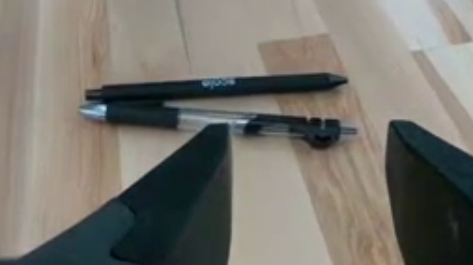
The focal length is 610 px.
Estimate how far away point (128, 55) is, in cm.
36.3
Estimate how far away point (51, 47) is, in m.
0.367
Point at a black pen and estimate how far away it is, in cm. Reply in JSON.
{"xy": [320, 131], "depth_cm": 31.3}
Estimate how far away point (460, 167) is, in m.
0.087
